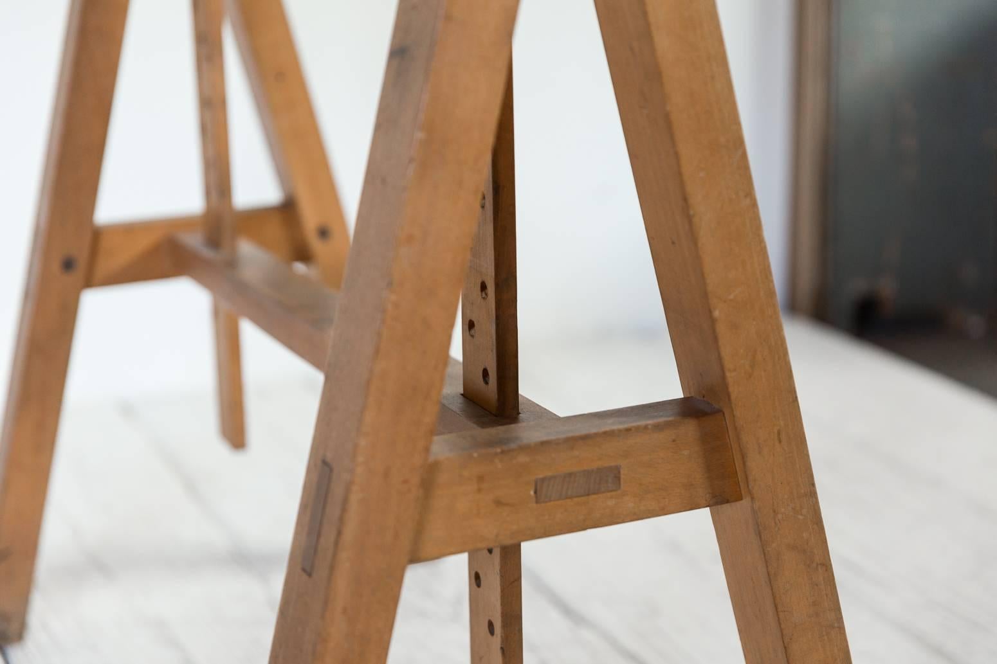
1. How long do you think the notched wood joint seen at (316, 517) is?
around 2.7 inches
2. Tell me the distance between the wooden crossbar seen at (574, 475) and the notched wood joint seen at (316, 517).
around 6.4 inches
